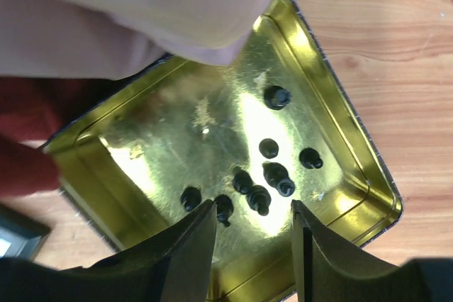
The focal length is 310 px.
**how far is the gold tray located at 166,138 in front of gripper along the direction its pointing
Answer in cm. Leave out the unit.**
7.9

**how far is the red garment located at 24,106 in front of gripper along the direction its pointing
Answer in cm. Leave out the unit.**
5.4

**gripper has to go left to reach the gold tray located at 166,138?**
yes

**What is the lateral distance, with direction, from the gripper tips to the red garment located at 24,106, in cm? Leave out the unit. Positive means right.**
-13.0

